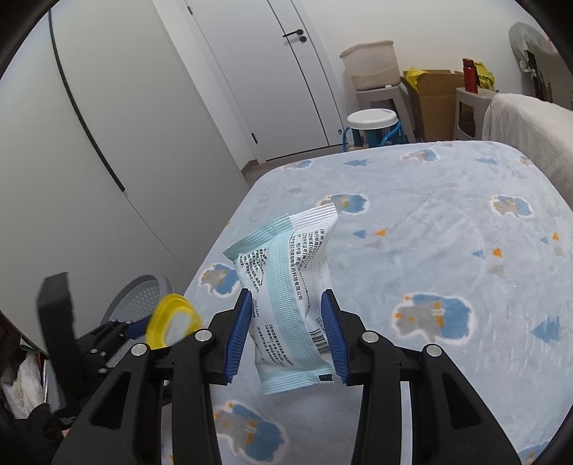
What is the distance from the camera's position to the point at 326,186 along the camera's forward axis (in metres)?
0.409

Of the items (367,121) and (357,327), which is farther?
(367,121)

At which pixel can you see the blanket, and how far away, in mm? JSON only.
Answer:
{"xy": [447, 233], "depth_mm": 227}

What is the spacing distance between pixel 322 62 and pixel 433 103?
0.820 m

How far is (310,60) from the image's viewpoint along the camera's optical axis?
118.8cm

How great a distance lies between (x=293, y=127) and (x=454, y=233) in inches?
67.32

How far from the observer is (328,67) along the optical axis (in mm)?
1192

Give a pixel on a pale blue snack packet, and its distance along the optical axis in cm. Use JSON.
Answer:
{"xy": [290, 286], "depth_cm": 11.3}

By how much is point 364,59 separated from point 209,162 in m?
1.079

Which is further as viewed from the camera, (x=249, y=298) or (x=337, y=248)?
(x=337, y=248)

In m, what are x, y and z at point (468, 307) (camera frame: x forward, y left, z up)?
(0.155, -0.181, -0.067)

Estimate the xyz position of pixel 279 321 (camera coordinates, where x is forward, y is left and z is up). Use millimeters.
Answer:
(112, 4, -43)

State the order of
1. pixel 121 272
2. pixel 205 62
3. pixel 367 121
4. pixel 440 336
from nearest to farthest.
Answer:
pixel 440 336 < pixel 121 272 < pixel 367 121 < pixel 205 62

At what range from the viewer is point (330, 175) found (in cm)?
43.4

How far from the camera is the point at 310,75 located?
1.278 metres

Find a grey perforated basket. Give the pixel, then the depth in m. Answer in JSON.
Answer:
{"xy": [143, 297], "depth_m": 0.429}

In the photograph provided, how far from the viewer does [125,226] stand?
506mm

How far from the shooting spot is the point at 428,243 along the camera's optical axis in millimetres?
230

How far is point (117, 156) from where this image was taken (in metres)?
0.463

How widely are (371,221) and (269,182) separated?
292mm
